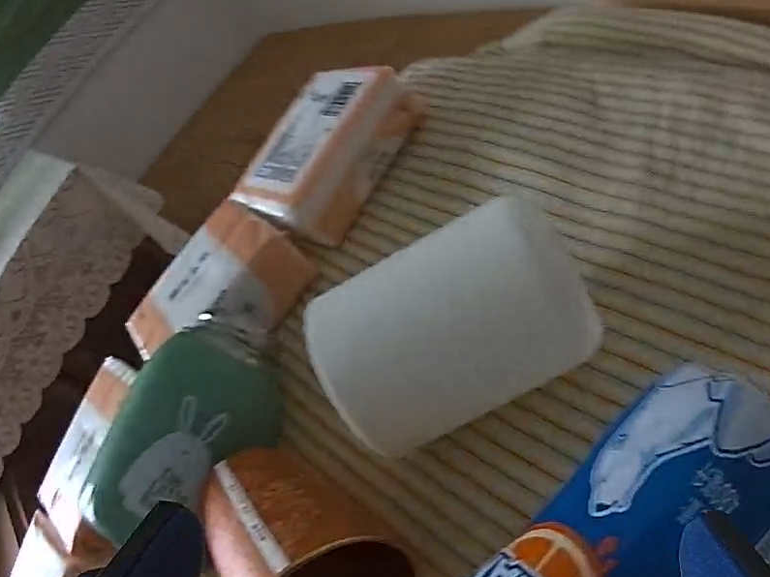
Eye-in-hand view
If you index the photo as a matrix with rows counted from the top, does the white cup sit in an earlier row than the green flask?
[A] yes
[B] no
A
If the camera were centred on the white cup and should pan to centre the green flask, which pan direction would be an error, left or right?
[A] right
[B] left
A
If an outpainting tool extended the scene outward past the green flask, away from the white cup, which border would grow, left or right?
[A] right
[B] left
B
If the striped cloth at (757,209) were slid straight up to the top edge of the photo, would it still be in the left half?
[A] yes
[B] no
B
